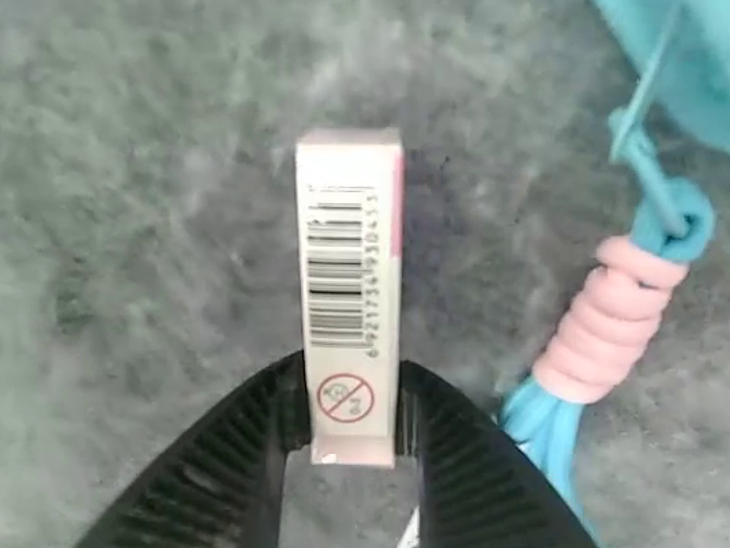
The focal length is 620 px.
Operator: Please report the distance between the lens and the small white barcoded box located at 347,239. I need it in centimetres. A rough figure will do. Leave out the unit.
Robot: 11
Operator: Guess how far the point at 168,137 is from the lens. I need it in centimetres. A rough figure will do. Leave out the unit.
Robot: 13
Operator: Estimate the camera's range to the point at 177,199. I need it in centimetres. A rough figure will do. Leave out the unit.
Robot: 13
